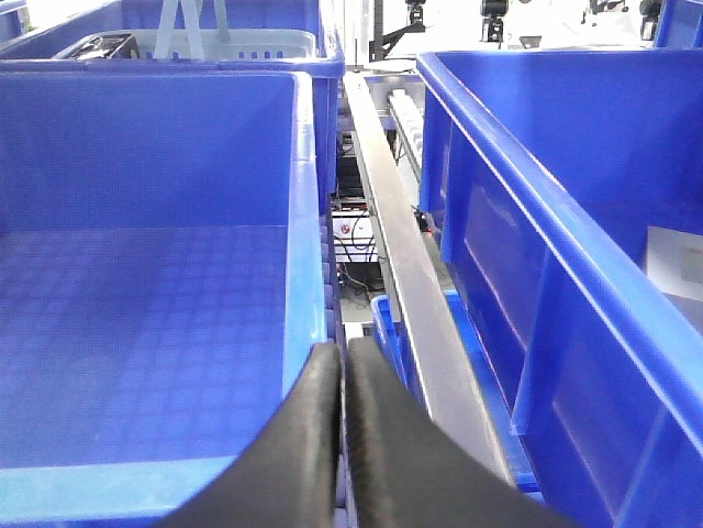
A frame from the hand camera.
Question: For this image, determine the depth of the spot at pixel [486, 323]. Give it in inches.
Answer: Approximately 15.6 in.

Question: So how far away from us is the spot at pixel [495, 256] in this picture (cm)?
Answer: Approximately 37.2 cm.

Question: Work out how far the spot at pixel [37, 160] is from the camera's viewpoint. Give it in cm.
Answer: Approximately 50.7 cm.

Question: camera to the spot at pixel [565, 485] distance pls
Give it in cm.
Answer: Approximately 28.3 cm.

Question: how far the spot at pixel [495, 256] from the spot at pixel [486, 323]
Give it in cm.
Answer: Approximately 5.6 cm.

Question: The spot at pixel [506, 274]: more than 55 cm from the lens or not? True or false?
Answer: False.

